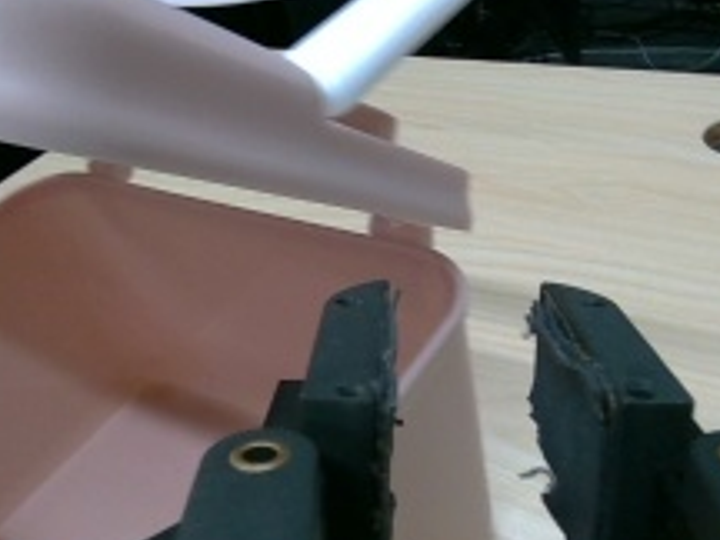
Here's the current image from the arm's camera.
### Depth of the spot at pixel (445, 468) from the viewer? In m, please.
Estimated at 0.216 metres.

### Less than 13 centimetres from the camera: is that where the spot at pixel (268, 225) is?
No

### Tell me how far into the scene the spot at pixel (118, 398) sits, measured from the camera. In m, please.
It's about 0.374 metres away.

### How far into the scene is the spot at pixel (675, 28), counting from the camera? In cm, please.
Estimated at 194.8 centimetres.

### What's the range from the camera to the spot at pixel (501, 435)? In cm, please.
Maybe 31.5 centimetres.

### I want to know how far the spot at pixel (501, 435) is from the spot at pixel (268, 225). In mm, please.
143 millimetres or so.

